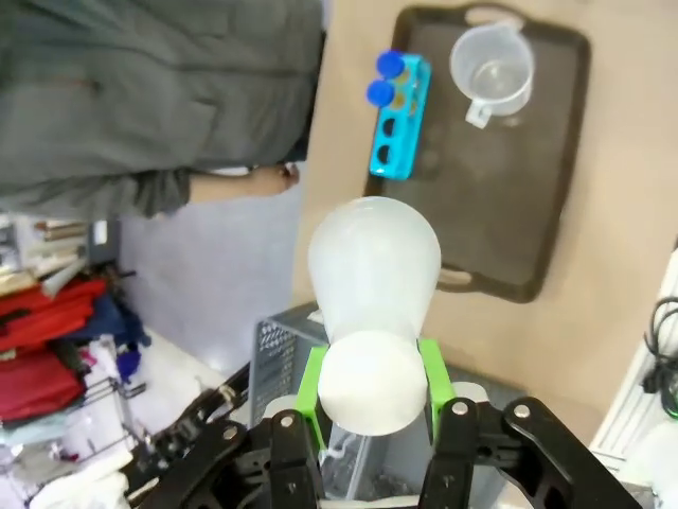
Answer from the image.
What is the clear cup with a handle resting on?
A dark brown tray
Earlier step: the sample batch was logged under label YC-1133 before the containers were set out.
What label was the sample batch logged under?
YC-1133
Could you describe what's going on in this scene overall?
A gripper with green finger pads holds a whitish, bulb-shaped container above a grey bin and a light tabletop. Nearby are a serving tray, a see-through cup and a small rack of capped tubes. A person in dark grey clothing is beside the table, with a cluttered room behind.
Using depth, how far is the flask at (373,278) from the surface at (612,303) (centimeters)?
46.6 centimetres
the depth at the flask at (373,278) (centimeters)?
17.6 centimetres
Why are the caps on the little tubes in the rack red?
They aren't red; they're blue.
